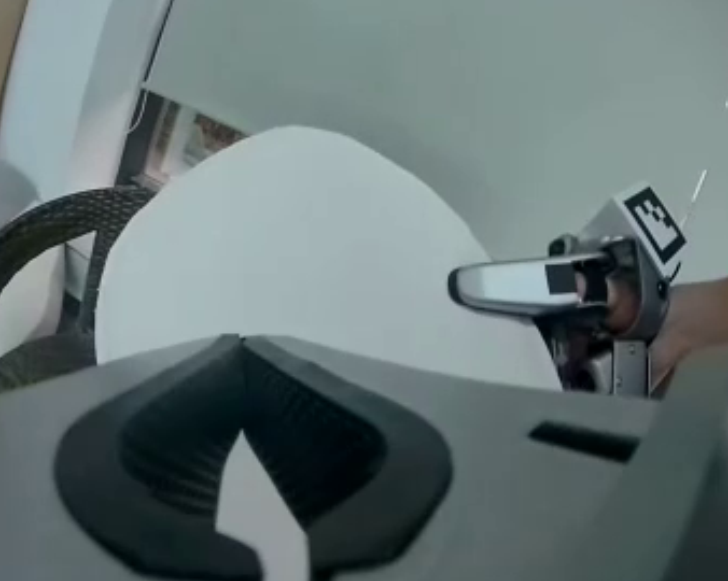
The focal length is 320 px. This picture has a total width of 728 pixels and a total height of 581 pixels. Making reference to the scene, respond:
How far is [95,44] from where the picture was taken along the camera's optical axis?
42.5 cm

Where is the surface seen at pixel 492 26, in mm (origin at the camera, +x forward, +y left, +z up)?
(672, -378, 613)

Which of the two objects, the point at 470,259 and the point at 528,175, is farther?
the point at 528,175

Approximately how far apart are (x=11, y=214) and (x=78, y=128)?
0.34m

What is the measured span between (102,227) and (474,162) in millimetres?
878

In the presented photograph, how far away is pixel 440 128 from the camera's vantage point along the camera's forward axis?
0.78 metres

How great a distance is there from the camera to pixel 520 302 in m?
0.21

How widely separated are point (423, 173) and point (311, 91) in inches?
14.11

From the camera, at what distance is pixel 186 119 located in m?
1.08

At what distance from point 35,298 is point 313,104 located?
84.6 cm

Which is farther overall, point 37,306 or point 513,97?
point 513,97

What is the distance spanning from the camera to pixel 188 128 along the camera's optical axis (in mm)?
1158

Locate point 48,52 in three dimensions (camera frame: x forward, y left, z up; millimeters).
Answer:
(409, 782, 577)

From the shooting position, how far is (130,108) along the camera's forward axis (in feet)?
2.29

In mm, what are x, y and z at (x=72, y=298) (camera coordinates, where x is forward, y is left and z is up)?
(768, 877, -89)

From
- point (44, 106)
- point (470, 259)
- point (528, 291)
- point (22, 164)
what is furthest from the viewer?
point (22, 164)

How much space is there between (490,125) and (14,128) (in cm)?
137.6

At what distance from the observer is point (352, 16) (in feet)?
2.07

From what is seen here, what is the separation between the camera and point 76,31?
0.40m

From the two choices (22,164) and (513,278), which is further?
(22,164)

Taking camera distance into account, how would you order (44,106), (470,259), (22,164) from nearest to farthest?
(470,259) → (44,106) → (22,164)

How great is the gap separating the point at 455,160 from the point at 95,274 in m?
0.87

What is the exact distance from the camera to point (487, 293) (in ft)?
0.69
